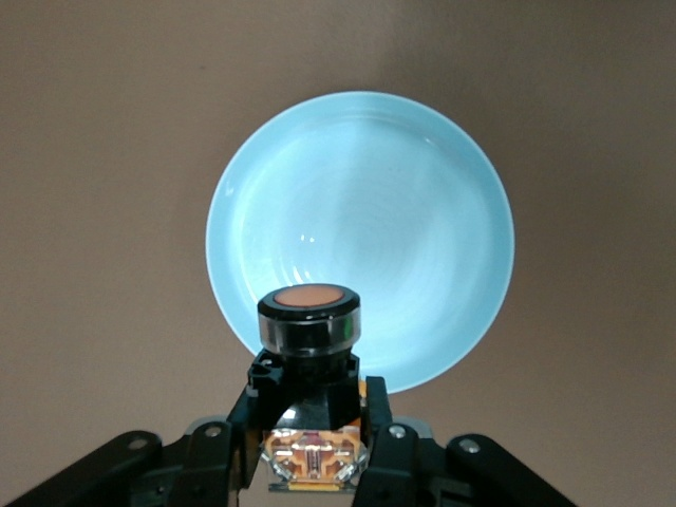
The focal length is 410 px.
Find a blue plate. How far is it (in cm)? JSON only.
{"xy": [360, 190], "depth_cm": 25.2}
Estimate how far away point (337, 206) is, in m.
0.26
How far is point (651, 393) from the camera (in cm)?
27.5
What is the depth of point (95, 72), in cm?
25.3
